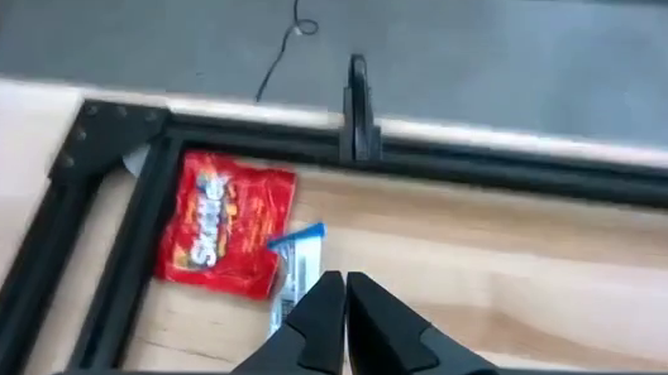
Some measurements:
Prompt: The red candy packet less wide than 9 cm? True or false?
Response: True

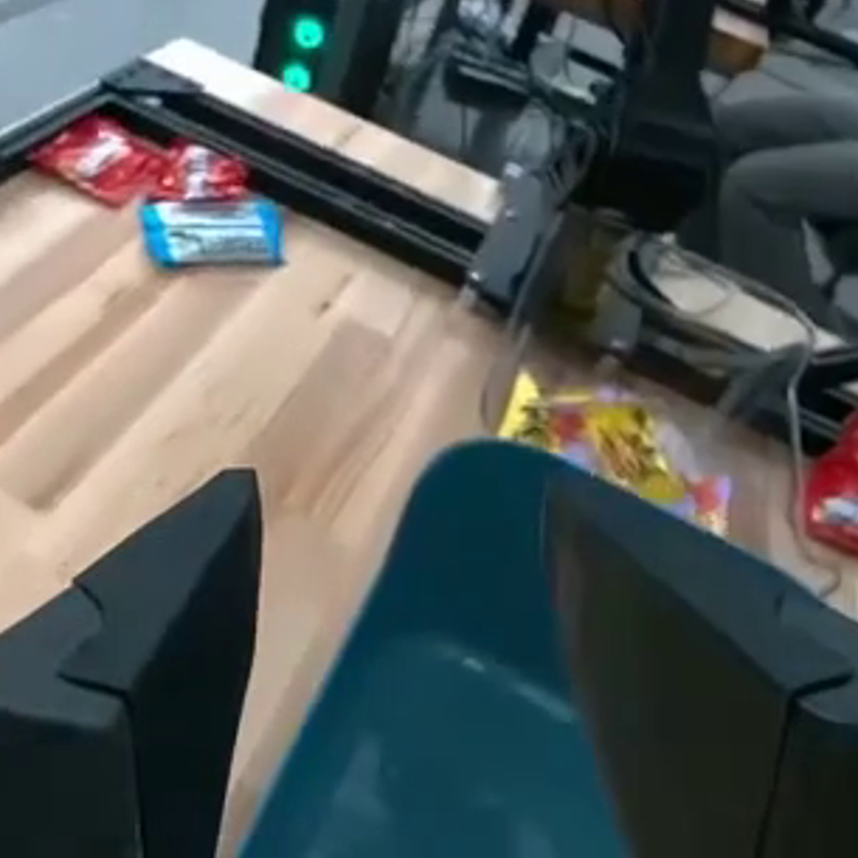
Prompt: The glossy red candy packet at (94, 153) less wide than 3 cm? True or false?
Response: False

